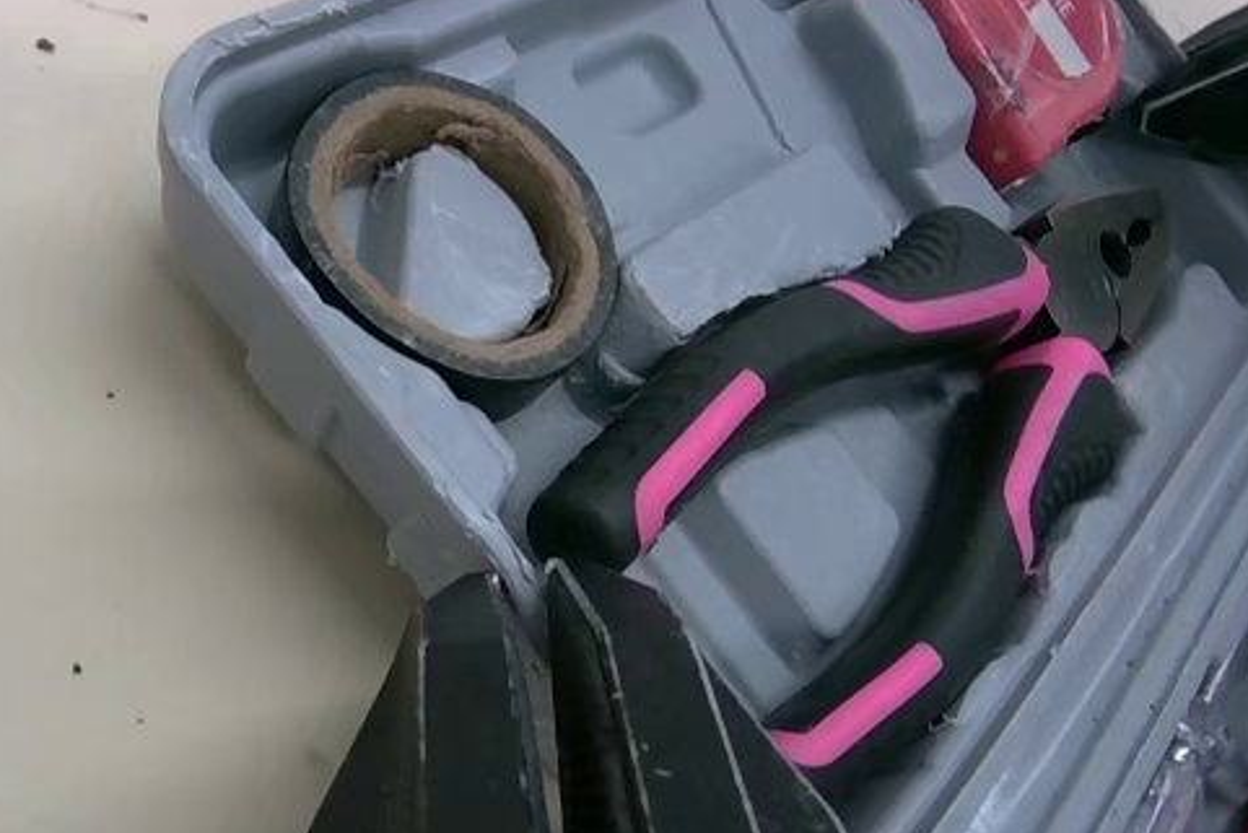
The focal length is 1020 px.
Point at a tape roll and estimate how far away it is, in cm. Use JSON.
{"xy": [390, 115], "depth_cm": 11.5}
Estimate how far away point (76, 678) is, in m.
0.103
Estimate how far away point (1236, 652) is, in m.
0.147
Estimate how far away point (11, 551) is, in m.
0.104
